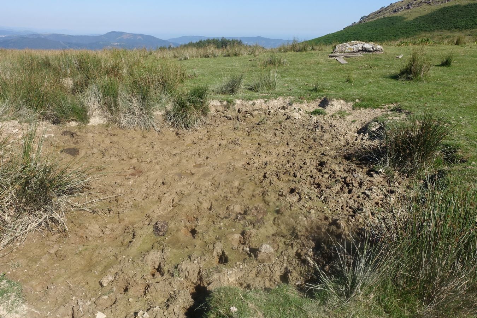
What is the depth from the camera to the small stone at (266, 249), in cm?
294.3
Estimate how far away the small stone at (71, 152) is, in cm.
479.3
